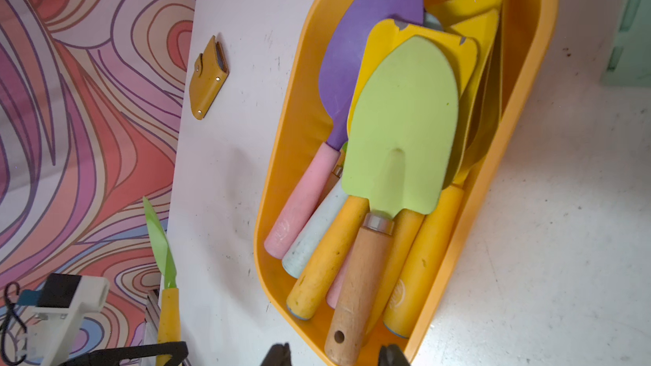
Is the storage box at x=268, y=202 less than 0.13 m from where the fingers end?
no

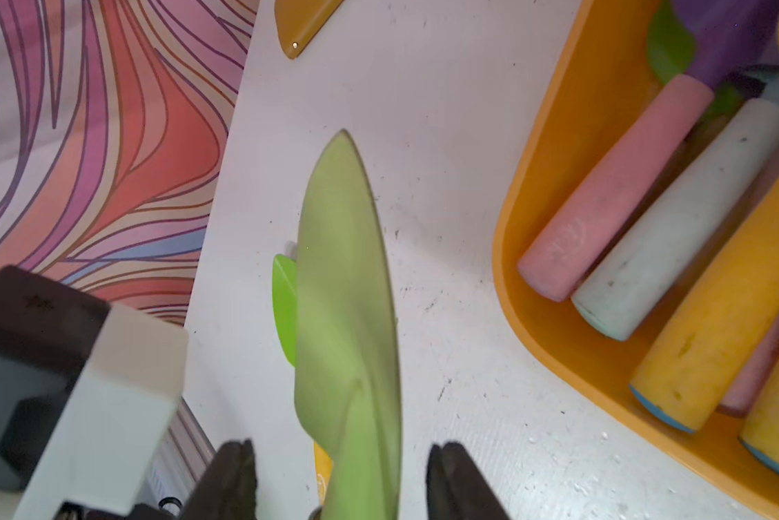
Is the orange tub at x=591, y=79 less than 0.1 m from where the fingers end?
no

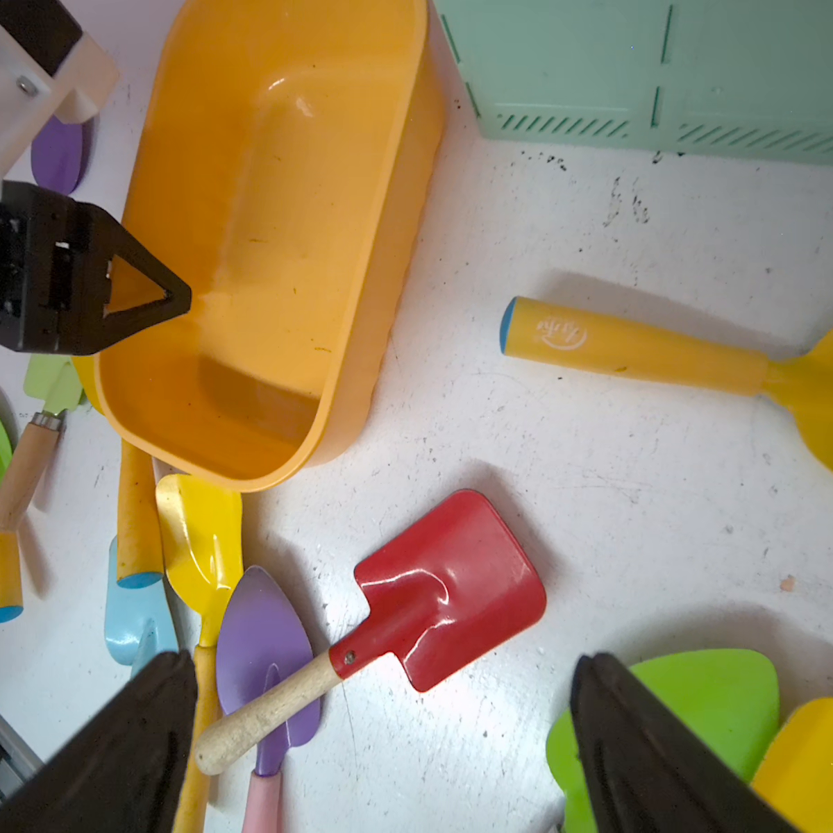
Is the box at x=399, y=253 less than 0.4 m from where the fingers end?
yes

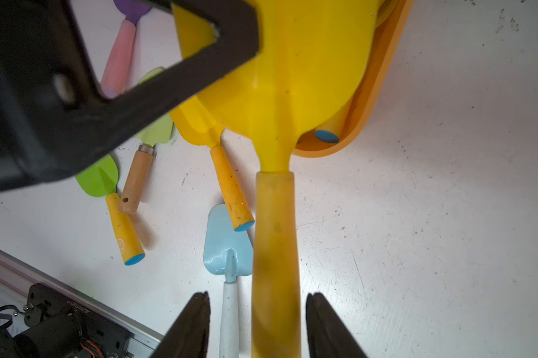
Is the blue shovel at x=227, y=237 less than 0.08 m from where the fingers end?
no

